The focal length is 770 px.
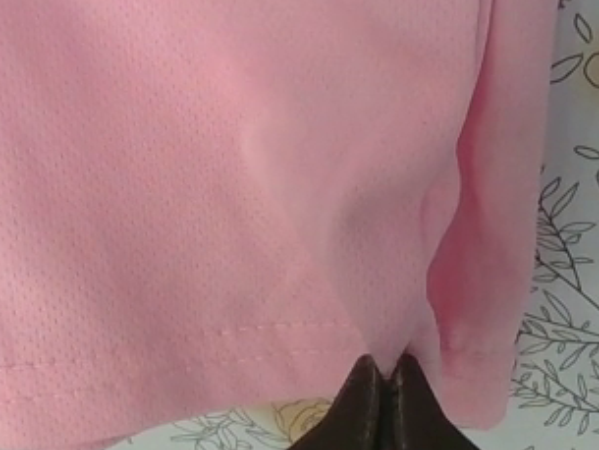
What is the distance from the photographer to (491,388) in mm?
165

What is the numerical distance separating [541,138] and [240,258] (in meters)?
0.06

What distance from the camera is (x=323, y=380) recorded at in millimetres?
166

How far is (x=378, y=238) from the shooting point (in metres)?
0.16

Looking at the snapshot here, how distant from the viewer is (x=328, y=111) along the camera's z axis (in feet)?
0.49

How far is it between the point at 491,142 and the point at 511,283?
31 mm

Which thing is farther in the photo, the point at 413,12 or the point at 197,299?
the point at 197,299

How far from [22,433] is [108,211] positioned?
5.0 cm

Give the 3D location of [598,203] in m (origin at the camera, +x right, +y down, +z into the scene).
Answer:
(0.057, -0.004, 0.143)

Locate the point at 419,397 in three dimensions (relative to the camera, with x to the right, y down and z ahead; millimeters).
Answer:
(18, 26, 115)

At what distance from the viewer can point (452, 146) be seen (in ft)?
0.47

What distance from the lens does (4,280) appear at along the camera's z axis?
0.512ft

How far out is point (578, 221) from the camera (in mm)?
146

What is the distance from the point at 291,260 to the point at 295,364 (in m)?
0.02

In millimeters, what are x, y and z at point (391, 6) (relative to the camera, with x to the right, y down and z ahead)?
(16, -38, 136)

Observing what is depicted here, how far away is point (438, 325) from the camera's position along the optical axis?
16.3cm

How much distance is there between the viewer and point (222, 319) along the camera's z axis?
164 mm

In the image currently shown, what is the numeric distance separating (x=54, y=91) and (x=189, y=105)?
0.97 inches

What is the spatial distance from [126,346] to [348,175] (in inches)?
2.26

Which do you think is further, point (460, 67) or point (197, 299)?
point (197, 299)
